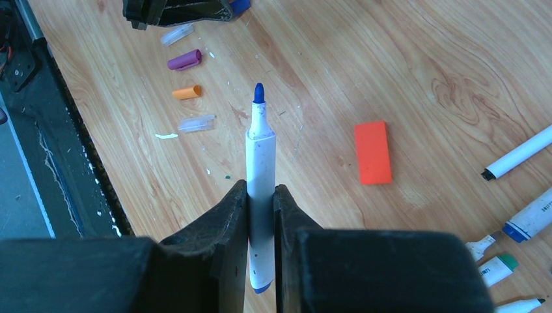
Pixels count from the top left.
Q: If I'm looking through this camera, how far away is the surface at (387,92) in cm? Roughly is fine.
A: roughly 23 centimetres
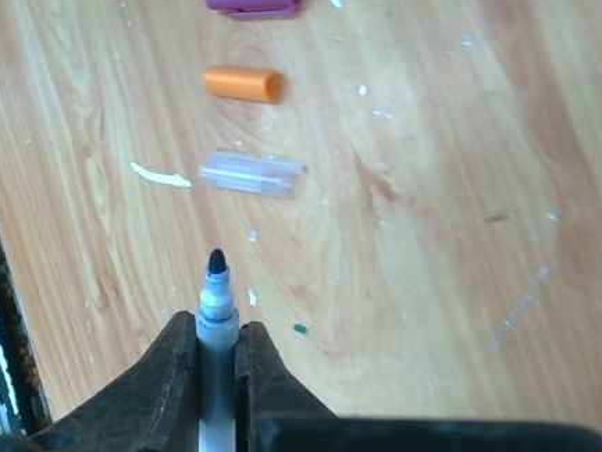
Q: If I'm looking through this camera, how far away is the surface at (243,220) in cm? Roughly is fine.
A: roughly 26 centimetres
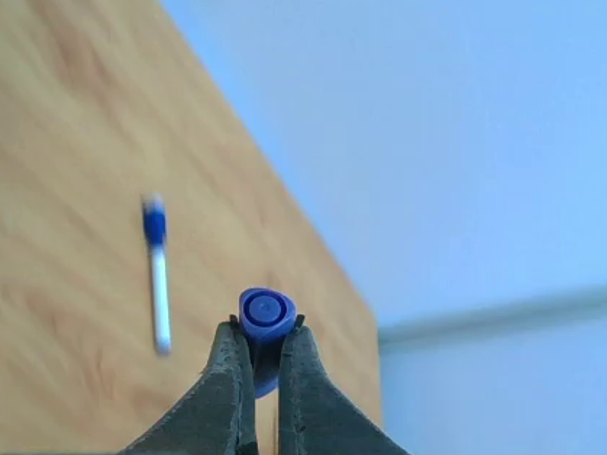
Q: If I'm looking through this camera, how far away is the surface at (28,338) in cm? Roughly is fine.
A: roughly 32 centimetres
